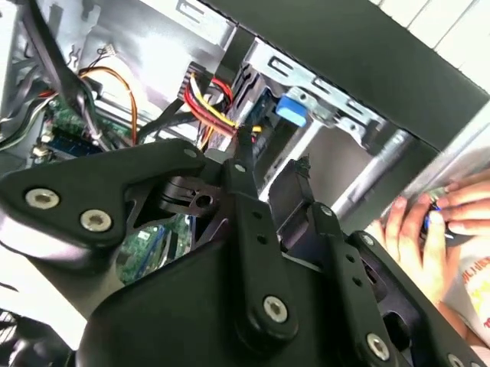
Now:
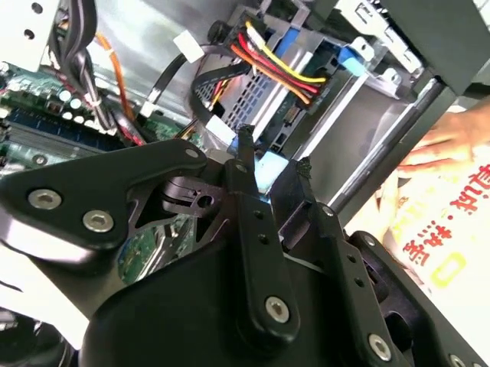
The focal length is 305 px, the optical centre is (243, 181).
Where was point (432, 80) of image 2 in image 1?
[402, 133]
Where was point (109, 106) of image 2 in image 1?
[112, 138]
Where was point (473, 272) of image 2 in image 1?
out of view
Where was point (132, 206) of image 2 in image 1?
on the gripper
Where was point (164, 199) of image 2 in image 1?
on the gripper
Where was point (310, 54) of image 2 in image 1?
[250, 103]
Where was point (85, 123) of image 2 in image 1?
hidden
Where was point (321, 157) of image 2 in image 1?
hidden
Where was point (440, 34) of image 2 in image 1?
[390, 83]
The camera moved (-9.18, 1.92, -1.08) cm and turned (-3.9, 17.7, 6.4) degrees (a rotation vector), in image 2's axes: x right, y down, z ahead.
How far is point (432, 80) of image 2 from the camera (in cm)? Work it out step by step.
Same point in image 1: (402, 133)
Lens distortion: small
Corrected for the turn = (402, 133) rotated by (3.9, -17.7, -6.4) degrees = (291, 106)
Shift in x = 291 - 432 = -141 px
Pixels from centre = 291 - 243 = 48 px
Depth = (focal length * move right - pixels from centre * move ahead) / shift = (305 * (-9.18) - 48 * (-1.08)) / (-141) = (-2799.9 - (-51.84)) / (-141) = -2748.06 / (-141) = 19.5 cm
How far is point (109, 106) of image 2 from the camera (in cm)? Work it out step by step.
Same point in image 1: (112, 138)
Lens distortion: small
Corrected for the turn = (112, 138) rotated by (3.9, -17.7, -6.4) degrees = (-31, 129)
Shift in x = -31 - 109 = -140 px
Pixels from centre = -31 - 243 = -274 px
Depth = (focal length * move right - pixels from centre * move ahead) / shift = (305 * (-9.18) - (-274) * (-1.08)) / (-140) = (-2799.9 - 295.92) / (-140) = -3095.82 / (-140) = 22.1 cm
